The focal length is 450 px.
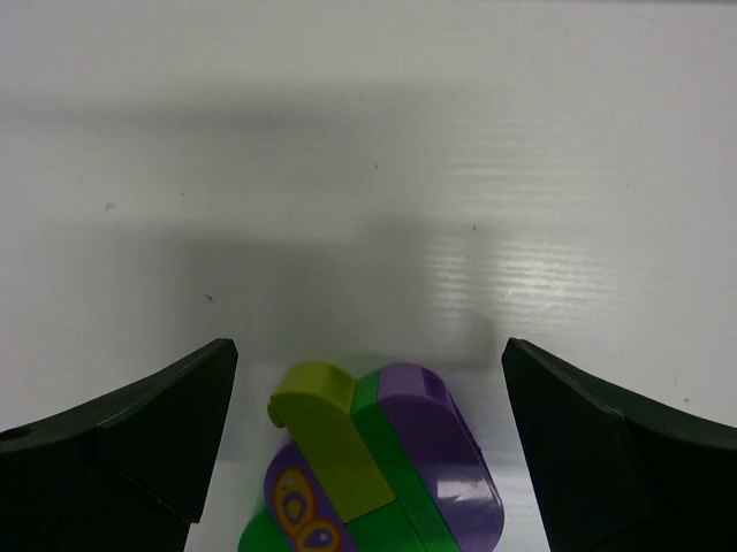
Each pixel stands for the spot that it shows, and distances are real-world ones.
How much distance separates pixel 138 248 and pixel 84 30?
0.258 feet

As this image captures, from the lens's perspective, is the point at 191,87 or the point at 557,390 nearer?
the point at 557,390

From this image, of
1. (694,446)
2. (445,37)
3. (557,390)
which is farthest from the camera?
(445,37)

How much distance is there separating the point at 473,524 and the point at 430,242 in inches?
3.74

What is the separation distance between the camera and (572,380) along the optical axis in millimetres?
103

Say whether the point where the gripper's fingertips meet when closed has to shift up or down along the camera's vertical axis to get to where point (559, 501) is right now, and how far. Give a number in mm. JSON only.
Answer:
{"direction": "down", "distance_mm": 30}

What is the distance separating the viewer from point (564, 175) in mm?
159

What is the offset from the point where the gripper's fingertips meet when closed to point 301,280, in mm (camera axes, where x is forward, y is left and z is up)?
(17, 25, 22)

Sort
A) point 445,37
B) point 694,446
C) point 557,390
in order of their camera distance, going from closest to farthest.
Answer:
point 694,446
point 557,390
point 445,37

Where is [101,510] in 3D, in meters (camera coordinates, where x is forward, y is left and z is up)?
(0.075, 0.046, -0.038)

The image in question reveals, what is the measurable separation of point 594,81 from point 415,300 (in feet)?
0.323

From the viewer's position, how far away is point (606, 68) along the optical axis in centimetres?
15.4

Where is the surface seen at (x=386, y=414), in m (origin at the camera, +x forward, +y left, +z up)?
(0.140, -0.003, -0.041)

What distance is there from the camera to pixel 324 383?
14.7 cm

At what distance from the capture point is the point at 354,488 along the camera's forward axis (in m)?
0.142

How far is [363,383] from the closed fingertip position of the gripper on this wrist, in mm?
19

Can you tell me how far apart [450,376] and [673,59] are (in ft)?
0.442

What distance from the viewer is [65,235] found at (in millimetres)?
167

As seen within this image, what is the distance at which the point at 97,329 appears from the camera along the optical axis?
170 millimetres

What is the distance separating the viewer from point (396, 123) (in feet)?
0.520

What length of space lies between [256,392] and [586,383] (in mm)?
118

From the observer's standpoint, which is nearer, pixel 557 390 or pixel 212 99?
pixel 557 390

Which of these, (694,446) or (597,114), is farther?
(597,114)

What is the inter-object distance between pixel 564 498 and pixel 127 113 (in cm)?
18.2

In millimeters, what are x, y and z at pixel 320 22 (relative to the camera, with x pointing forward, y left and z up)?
(155, 19, 90)

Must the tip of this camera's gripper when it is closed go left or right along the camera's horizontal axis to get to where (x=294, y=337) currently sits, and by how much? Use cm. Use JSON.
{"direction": "left", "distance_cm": 2.8}

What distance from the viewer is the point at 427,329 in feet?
0.547
